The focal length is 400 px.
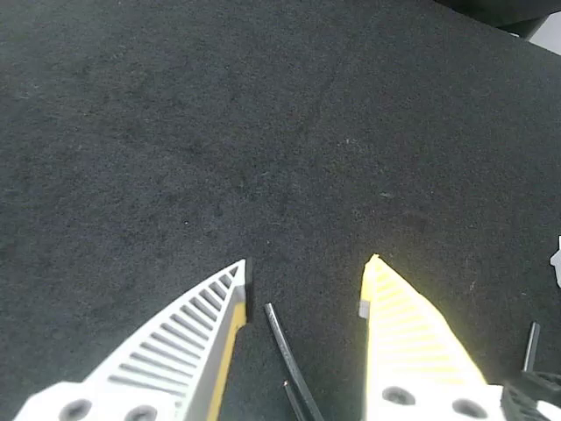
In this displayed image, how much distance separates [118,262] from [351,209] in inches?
5.17

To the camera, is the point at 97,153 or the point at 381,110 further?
the point at 381,110

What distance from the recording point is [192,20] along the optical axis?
299mm

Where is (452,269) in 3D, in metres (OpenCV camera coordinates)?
(0.103, 0.036, 0.227)

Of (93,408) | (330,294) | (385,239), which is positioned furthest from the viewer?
(385,239)

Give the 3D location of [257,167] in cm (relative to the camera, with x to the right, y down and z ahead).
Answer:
(-0.8, -2.3, 24.0)

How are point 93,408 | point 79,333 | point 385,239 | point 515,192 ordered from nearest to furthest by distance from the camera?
point 93,408
point 79,333
point 385,239
point 515,192

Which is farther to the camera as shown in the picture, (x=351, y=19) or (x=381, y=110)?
(x=351, y=19)

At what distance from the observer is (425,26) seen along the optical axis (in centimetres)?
34.7

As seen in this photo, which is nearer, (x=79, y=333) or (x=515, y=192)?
(x=79, y=333)

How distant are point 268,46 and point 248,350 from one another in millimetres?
217

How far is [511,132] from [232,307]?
0.279 m

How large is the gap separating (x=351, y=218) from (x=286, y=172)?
0.158ft

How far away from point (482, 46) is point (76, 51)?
1.065 ft

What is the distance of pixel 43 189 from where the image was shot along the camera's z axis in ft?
0.692

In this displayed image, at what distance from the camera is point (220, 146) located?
9.59 inches

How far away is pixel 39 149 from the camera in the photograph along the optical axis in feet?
0.729

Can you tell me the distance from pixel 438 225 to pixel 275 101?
0.432 feet

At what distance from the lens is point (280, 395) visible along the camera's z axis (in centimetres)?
17.9

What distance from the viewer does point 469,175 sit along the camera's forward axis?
267 millimetres

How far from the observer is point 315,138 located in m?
0.260

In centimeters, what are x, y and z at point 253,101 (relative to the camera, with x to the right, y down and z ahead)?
(-1.1, -7.0, 26.7)

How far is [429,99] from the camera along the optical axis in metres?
0.299
